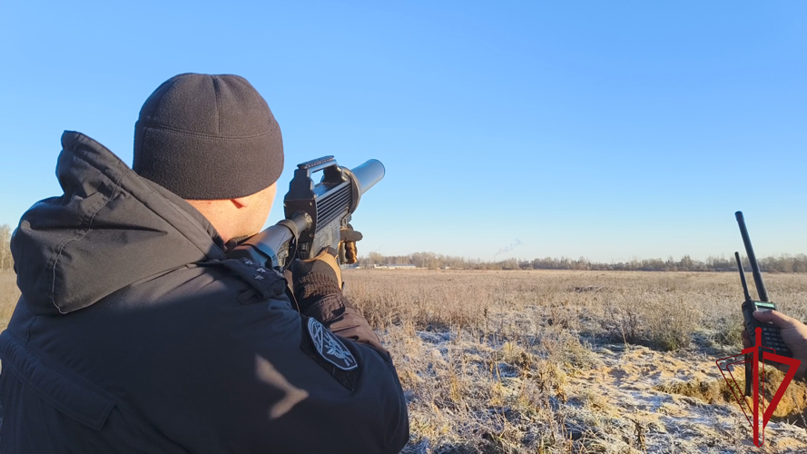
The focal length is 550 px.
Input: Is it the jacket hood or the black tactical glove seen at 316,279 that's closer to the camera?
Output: jacket hood
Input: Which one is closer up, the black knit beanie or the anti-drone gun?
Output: black knit beanie
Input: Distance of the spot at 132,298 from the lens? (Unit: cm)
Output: 61.4
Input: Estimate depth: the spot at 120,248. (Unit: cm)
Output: 60.1
